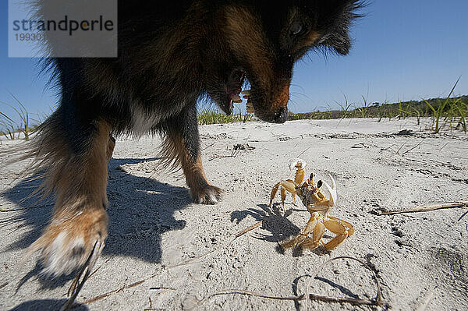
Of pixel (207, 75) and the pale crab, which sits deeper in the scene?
pixel (207, 75)
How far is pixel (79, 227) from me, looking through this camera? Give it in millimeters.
318
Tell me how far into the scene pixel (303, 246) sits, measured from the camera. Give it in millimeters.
306
